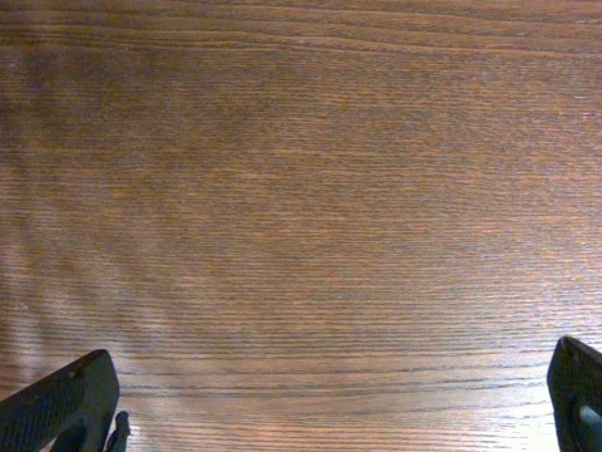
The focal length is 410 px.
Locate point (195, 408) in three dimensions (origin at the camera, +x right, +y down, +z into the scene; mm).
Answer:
(-52, 89, 201)

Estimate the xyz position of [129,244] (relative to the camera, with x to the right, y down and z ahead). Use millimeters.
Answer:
(-80, 9, 196)

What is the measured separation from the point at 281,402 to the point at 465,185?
136 mm

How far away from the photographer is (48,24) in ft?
0.618

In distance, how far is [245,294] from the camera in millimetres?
194

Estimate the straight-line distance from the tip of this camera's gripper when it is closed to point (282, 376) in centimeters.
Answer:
11.0

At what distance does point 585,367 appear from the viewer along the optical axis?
0.238 feet

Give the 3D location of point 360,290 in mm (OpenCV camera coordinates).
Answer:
(28, 30, 190)

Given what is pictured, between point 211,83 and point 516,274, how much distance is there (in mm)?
166

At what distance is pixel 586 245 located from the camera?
0.595 feet

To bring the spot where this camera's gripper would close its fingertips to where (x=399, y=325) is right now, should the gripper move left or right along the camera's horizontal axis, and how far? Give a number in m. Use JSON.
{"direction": "right", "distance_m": 0.042}

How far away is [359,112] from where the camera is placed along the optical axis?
7.19 inches

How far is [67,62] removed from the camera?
0.189 metres

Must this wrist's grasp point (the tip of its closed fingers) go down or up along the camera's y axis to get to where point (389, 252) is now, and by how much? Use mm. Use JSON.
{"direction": "up", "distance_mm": 21}

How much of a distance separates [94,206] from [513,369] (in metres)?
0.213

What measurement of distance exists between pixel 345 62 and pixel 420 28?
1.43 inches

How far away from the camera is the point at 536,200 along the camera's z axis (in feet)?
0.594

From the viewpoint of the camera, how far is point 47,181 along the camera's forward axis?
19.6 centimetres

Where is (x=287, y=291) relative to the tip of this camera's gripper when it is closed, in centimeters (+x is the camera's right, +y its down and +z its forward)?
(-1.0, -0.3, 9.8)

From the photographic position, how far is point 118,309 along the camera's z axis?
7.85 inches

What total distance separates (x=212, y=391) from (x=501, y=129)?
0.601 feet

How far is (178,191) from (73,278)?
0.066 metres
